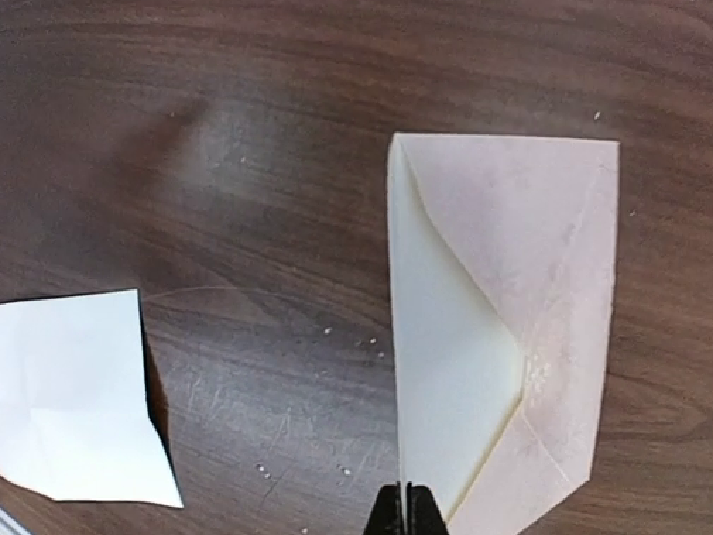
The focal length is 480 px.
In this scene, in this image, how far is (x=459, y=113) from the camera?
0.207 metres

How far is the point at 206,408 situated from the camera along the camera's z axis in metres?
0.249

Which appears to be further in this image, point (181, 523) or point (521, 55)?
point (181, 523)

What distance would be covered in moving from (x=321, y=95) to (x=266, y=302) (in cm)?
10.5

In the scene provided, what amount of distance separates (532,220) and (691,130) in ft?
0.303

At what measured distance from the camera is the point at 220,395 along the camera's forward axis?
0.806 ft

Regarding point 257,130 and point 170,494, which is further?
point 170,494

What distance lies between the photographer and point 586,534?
203mm

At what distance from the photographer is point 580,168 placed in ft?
0.636

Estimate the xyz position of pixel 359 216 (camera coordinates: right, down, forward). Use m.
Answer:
(0.001, -0.023, 0.221)

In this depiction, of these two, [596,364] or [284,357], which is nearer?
[596,364]

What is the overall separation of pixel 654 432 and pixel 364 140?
0.201 m

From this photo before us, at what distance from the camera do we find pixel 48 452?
0.278 m

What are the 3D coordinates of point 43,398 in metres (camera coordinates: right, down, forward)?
(-0.221, 0.092, 0.280)

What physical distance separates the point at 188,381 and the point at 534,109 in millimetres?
226

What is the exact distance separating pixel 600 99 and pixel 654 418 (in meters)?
0.155

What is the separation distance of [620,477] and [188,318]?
23.9 cm

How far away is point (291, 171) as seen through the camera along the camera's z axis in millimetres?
228

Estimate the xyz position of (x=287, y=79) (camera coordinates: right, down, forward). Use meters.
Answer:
(-0.036, -0.093, 0.226)

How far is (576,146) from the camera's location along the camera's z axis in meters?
0.194

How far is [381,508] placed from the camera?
0.081 m
